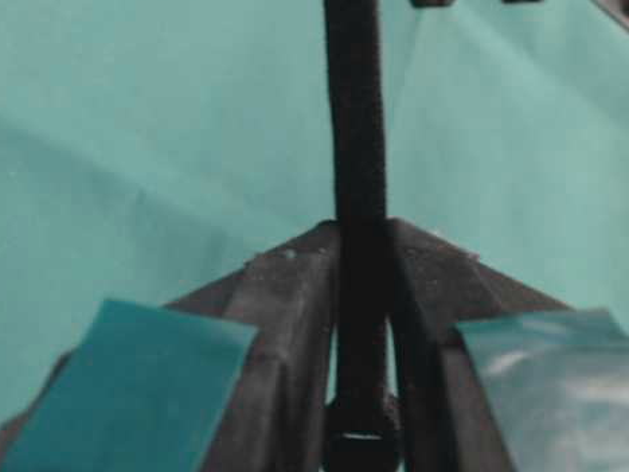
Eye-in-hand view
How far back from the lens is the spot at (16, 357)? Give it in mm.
298
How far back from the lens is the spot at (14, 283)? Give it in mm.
309
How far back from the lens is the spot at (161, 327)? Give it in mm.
88
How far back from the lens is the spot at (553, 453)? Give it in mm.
69
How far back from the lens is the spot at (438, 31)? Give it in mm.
539
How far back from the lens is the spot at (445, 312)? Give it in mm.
100
